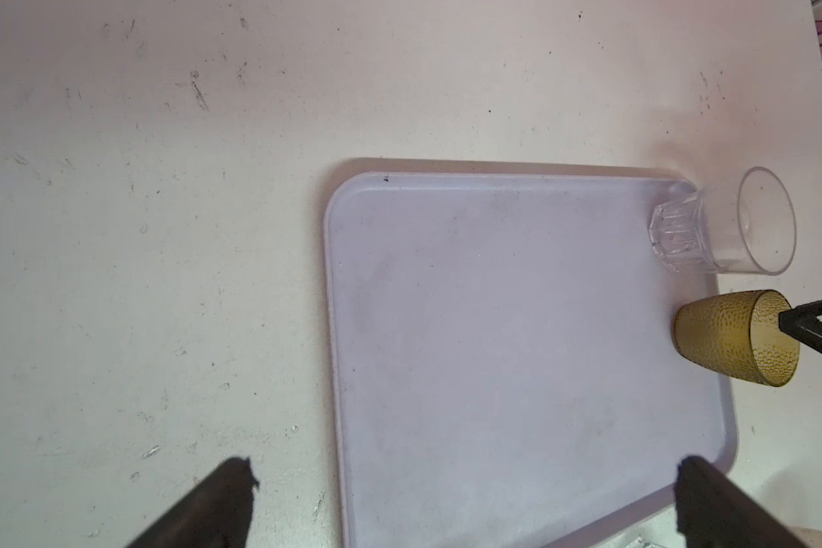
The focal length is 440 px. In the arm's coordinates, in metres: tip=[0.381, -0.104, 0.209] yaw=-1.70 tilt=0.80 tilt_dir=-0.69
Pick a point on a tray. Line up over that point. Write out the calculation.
Tray: pixel (499, 360)
Where the gripper would land: (306, 384)
Gap right in the image ~ 0.135 m
Gap up in the image ~ 0.008 m
Image right, in the arm's axes = (cos(yaw), sin(yaw)) = (cos(-1.70), sin(-1.70)) = (-0.129, -0.992)
Image up, in the arm's axes = (-sin(yaw), cos(yaw)) = (0.992, -0.129)
Move = gap right * image right + gap up * image up = 0.135 * (-0.129, -0.992) + 0.008 * (0.992, -0.129) = (-0.009, -0.135) m
New position = tip + move = (0.381, -0.104) + (-0.009, -0.135) = (0.372, -0.239) m
Distance to move = sqrt((-0.009)**2 + (-0.135)**2) = 0.135 m
Already lined up (within 0.02 m)? 0.135 >= 0.02, so no
